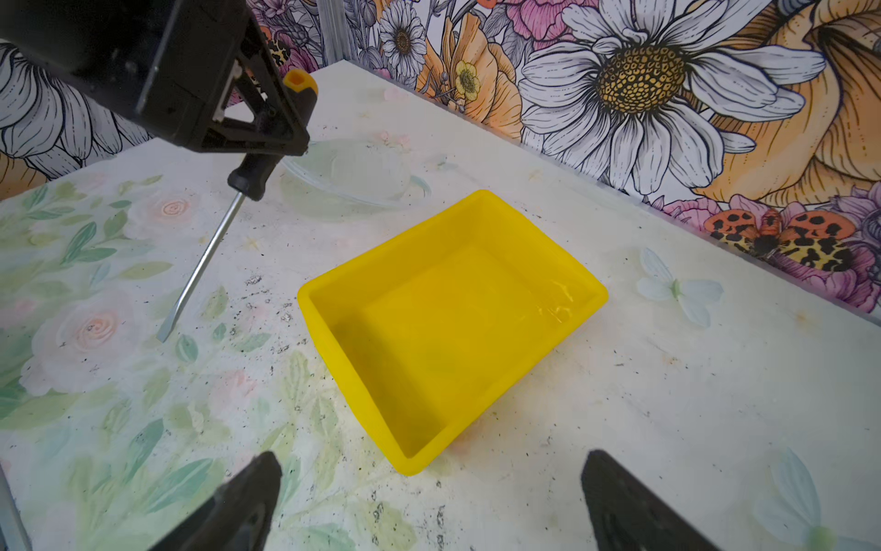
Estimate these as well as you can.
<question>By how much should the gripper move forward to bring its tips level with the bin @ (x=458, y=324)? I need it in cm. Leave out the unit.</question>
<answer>23.0</answer>
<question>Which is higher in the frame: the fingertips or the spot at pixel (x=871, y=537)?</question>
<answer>the fingertips</answer>
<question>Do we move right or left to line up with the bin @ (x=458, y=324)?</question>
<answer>right</answer>
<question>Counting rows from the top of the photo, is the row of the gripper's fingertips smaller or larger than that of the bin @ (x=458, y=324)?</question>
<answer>larger</answer>
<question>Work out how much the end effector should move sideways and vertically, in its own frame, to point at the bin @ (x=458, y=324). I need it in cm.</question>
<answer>right 3.3, down 10.1</answer>
